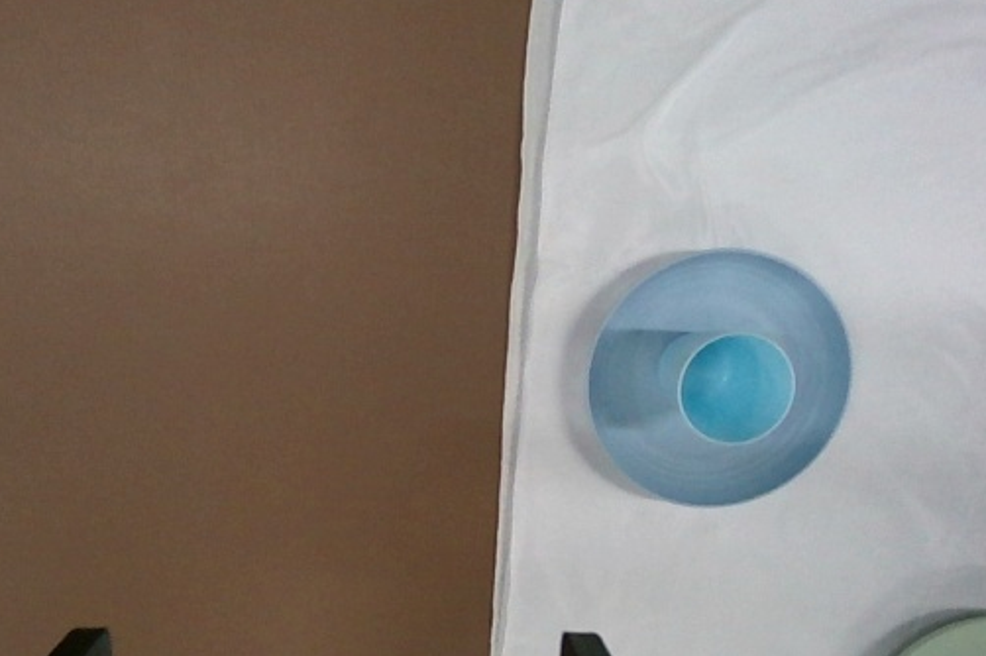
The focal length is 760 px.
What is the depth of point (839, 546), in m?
0.615
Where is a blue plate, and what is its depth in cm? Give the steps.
Pixel: (719, 291)
Edge pixels: (590, 377), (849, 377)
Size in the image = 849 - 590 = 259 px
True size ≈ 19.6 cm
Distance from the camera = focal length × true size / size in the image = 760 × 19.6 / 259 = 57.5 cm
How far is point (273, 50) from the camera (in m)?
0.556
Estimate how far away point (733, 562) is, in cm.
62.0
